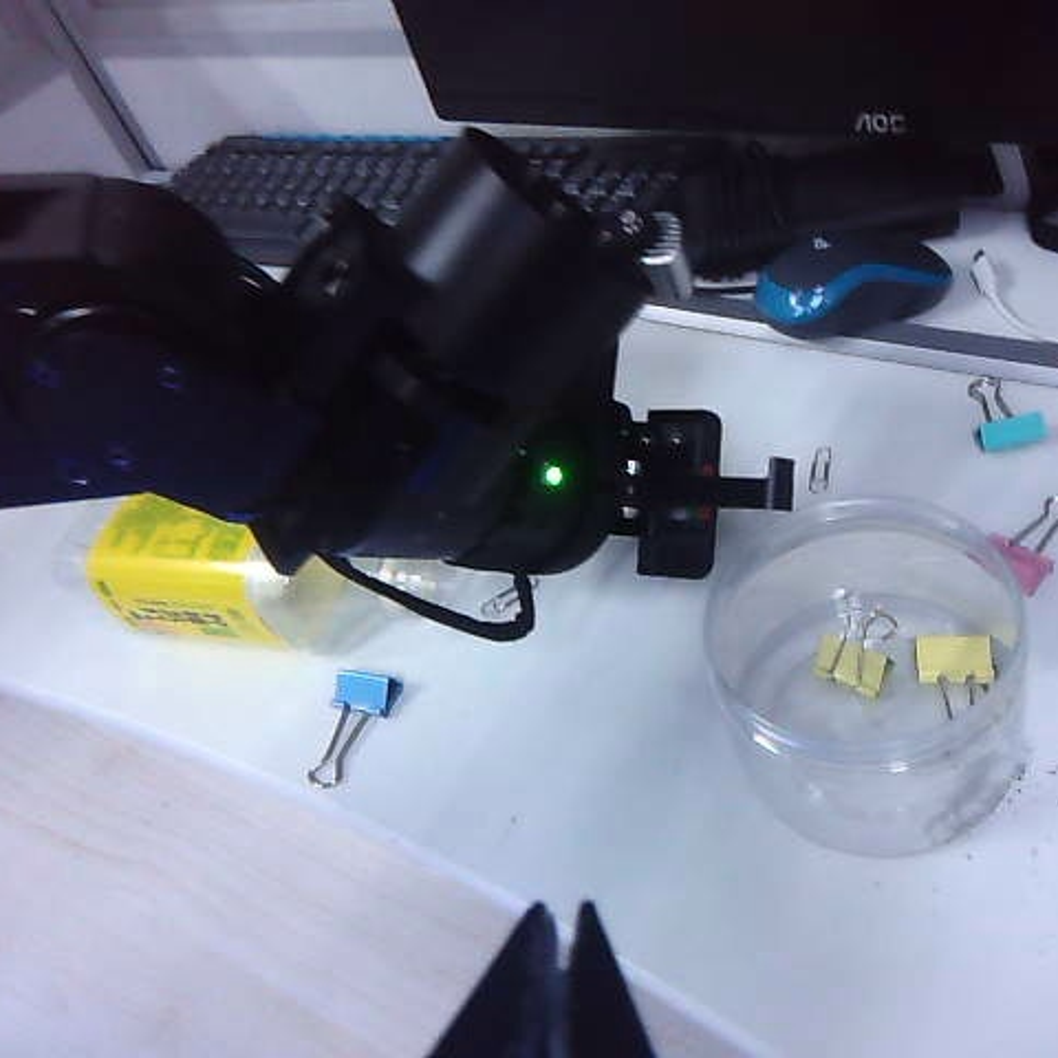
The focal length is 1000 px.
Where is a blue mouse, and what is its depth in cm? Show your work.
Pixel: (834, 285)
Edge pixels: (756, 294), (948, 270)
Size in the image = sqrt((948 - 756)^2 + (294 - 270)^2) = 193 px
Physical size: about 9.4 cm
Distance = focal length * physical size / size in the image = 1000 * 9.4 / 193 = 48.7 cm
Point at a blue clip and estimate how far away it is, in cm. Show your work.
Pixel: (364, 693)
Edge pixels: (337, 783), (372, 674)
Size in the image = sqrt((372 - 337)^2 + (783 - 674)^2) = 114 px
Physical size: about 4.4 cm
Distance = focal length * physical size / size in the image = 1000 * 4.4 / 114 = 38.6 cm
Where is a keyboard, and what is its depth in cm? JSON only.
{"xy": [265, 188], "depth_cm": 71.5}
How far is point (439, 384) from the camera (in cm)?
23.9
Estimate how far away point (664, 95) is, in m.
0.497
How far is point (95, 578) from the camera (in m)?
0.427
